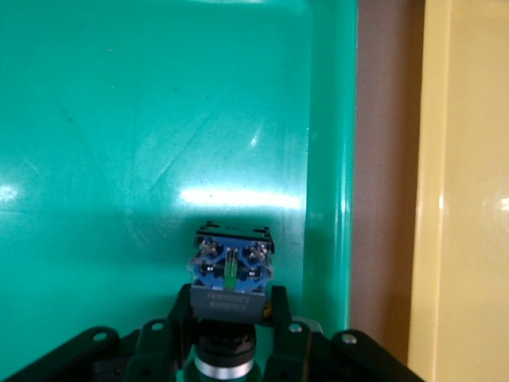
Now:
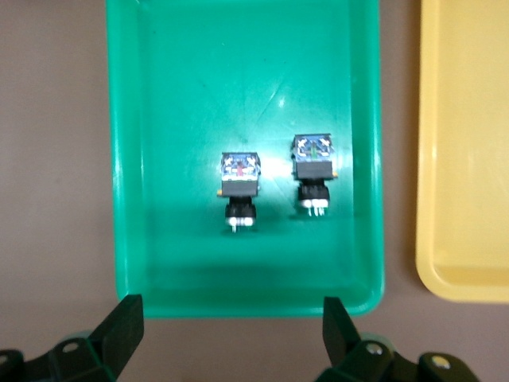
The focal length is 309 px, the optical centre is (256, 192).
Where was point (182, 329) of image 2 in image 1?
out of view
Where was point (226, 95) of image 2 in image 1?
[105, 138]
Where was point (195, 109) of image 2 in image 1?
[50, 157]
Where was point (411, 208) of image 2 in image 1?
[394, 349]
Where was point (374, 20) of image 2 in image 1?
[349, 45]
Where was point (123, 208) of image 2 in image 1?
out of view
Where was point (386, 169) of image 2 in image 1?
[356, 282]
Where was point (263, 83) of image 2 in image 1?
[169, 125]
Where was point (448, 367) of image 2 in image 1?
on the gripper
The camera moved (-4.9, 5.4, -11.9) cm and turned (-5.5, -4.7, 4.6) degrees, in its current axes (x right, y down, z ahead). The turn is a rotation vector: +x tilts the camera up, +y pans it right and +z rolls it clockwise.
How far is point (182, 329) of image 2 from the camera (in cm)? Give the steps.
In image 1: out of view, so can't triangulate
Depth by eye ≈ 31.5 cm
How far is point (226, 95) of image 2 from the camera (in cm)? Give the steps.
In image 1: (105, 138)
Lens distortion: small
Corrected for the turn = (105, 138) rotated by (5.5, 4.7, -4.6) degrees = (128, 121)
Disparity in x = 128 - 226 = -98 px
Pixels from centre = 128 - 256 = -128 px
Depth = (focal length × move right - pixels from centre × move ahead) / disparity = (309 × (-4.9) - (-128) × (-11.9)) / (-98) = (-1514.1 - 1523.2) / (-98) = -3037.3 / (-98) = 31.0 cm
